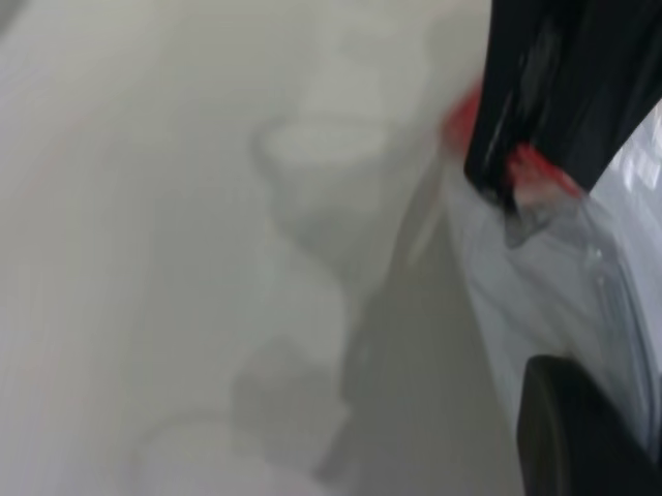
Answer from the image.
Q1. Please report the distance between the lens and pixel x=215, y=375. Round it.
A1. Approx. 26 centimetres.

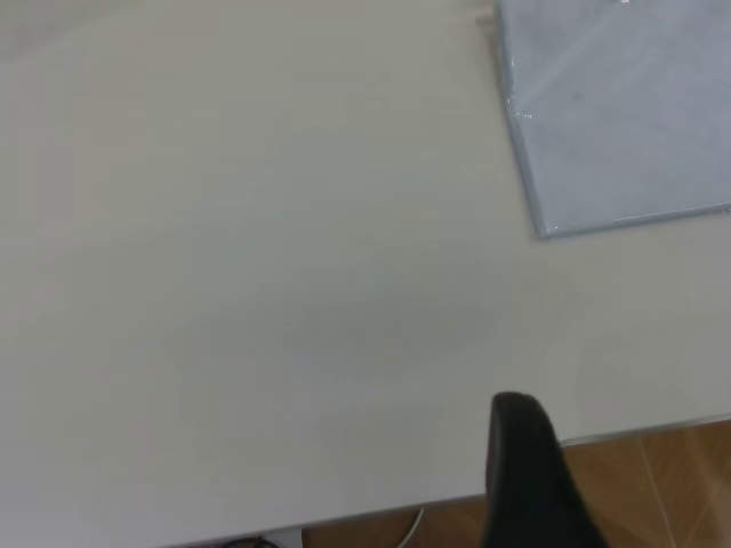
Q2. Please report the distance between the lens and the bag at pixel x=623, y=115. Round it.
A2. Approx. 56 centimetres.

